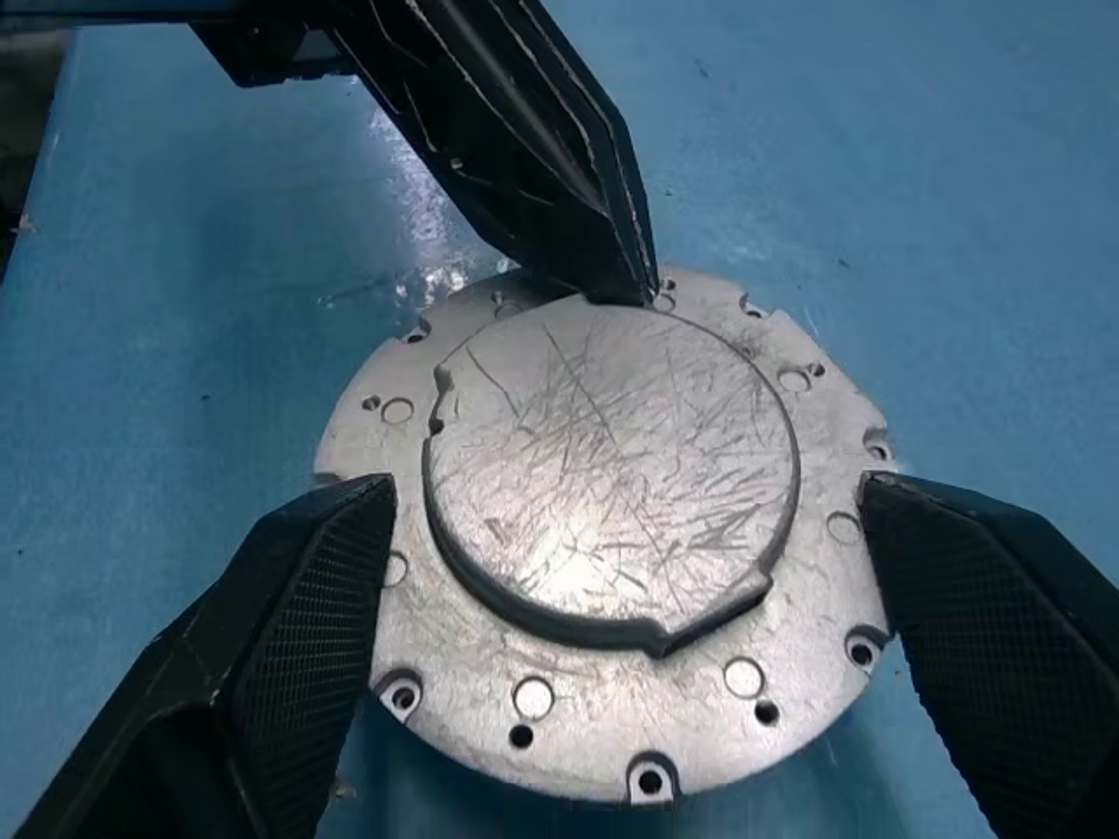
### camera to the lid distance pls
In cm, please.
10 cm.

### width check, the lid vs 4 cm: is it wider
True or false?
True.

